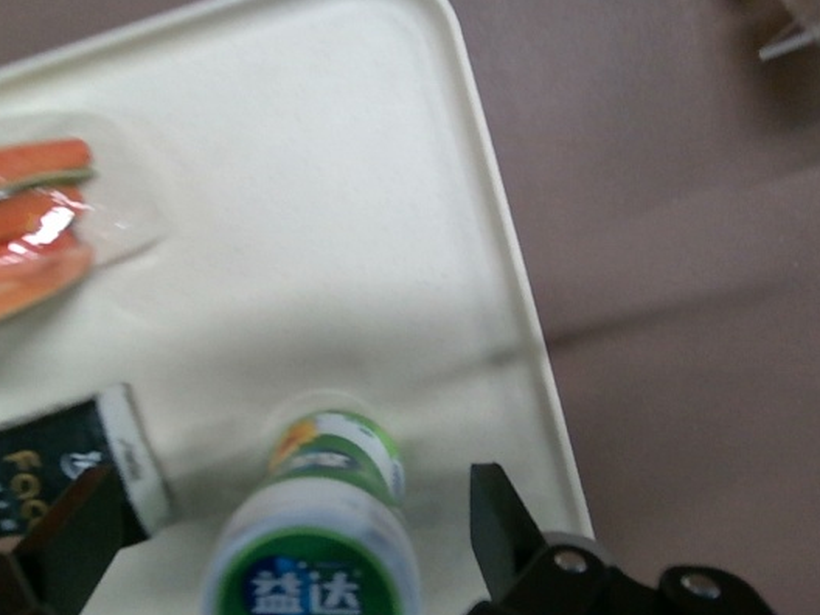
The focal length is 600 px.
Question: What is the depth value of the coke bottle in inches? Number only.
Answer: not in frame

